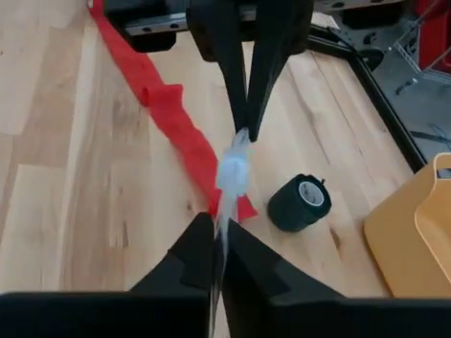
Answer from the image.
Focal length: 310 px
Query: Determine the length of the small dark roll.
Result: 69 mm
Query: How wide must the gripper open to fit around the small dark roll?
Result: 49 mm
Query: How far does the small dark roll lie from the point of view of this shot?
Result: 324 mm
